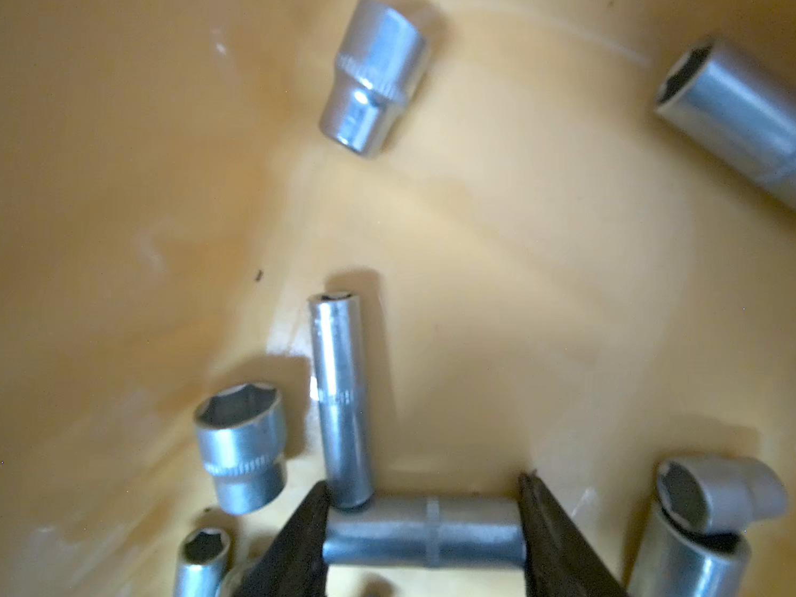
Someone named the side of the short hex socket at (240, 419) that the long grey steel socket at (421, 530) is on and got it wrong. Which side did they name, left or right?
A. left
B. right
A.
In which direction, rightward or leftward from the camera, would a sideways sweep of the long silver socket at (780, 138) bring it into contact with the short hex socket at (240, 419)?
A. leftward
B. rightward
A.
With the photo rotated by one half turn, is the long silver socket at (780, 138) to the left or right of the long grey steel socket at (421, 530)?
A. left
B. right
A.
In a top-to-bottom list of what's in the photo, would the long silver socket at (780, 138) be placed ahead of the long grey steel socket at (421, 530)?
A. no
B. yes
B.
